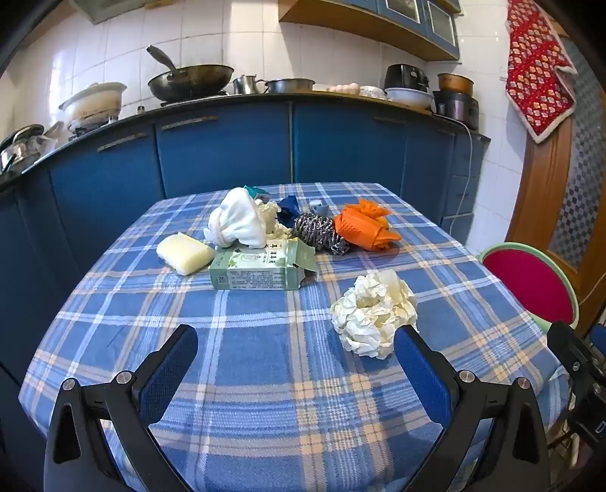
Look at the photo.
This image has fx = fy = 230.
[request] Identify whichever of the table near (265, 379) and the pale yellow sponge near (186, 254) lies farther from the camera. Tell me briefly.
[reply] The pale yellow sponge is the more distant one.
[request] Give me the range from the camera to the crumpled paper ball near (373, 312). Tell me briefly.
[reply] It's roughly 13.6 cm from the lens.
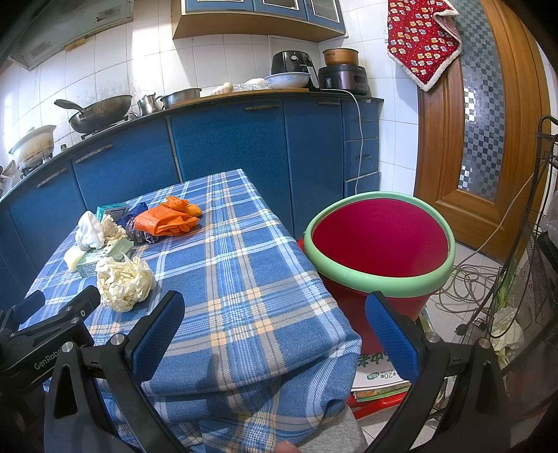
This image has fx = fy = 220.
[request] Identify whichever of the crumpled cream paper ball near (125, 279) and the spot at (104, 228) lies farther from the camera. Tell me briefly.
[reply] The spot at (104, 228) is the more distant one.
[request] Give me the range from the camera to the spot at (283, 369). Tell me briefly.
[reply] It's roughly 12.5 cm from the lens.
